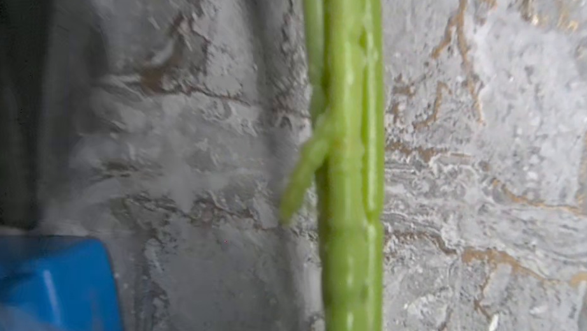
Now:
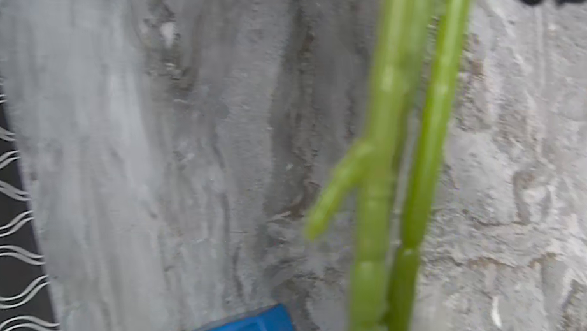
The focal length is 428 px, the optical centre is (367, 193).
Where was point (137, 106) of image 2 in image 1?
out of view
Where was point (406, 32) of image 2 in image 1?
moved
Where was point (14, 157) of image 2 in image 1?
out of view
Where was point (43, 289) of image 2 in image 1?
out of view
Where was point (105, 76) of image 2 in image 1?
out of view
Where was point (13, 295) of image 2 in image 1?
out of view
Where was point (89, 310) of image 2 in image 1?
out of view
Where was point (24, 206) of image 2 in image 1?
out of view
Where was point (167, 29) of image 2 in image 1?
out of view
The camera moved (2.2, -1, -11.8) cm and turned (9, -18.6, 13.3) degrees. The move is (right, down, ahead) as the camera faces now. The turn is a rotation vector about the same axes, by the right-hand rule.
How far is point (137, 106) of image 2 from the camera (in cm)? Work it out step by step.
Match in image 1: out of view, so can't triangulate
Estimated depth: about 37.3 cm
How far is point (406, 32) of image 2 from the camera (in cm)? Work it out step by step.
Match in image 1: it moved, so can't triangulate
Estimated depth: about 6.5 cm
